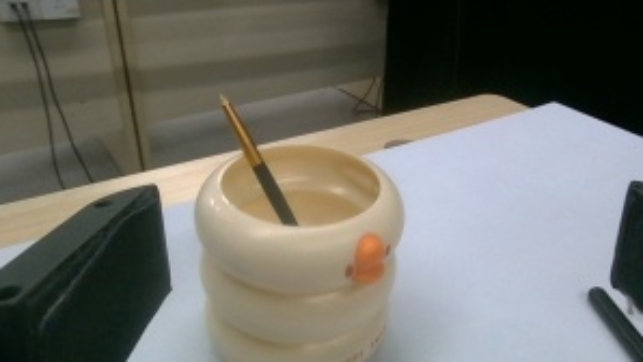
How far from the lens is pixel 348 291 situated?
212 mm

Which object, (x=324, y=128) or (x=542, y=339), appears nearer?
(x=542, y=339)

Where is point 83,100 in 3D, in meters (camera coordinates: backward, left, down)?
(-1.304, 0.655, -0.224)

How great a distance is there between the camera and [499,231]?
14.35 inches

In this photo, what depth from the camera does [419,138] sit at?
0.544 metres

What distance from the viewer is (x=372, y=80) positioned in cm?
207.9

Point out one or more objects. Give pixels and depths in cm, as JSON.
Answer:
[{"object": "cream pot", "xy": [298, 263], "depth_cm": 19.4}]

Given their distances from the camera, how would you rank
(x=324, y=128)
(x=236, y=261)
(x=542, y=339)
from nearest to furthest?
(x=236, y=261), (x=542, y=339), (x=324, y=128)

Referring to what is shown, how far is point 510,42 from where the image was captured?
130.4 cm

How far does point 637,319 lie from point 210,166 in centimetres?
37.5

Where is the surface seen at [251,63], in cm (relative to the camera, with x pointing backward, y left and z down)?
(-157.7, 23.5, -39.7)

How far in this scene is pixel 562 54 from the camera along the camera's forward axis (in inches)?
46.24

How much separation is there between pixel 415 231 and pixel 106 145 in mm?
1306

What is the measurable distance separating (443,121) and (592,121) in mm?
185

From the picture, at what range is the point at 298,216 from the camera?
274 millimetres

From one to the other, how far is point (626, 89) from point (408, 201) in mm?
952

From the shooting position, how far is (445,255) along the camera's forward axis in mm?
336

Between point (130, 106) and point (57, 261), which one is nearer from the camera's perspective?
point (57, 261)
